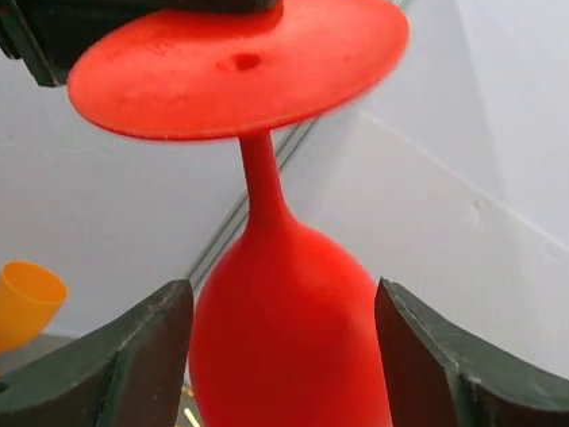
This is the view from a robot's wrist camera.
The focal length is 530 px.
Q1. how much deeper in the frame is the surface at column 508, row 316 than the surface at column 270, row 10
A1. 57.7 cm

Q2. how much deeper in the frame is the surface at column 345, row 403 than the surface at column 226, row 81
A2. 3.8 cm

Q3. how much deeper in the frame is the surface at column 295, row 273 than the surface at column 141, row 341
A3. 4.6 cm

Q4. For this image, determine the depth of the surface at column 526, row 345.
A4. 69.3 cm

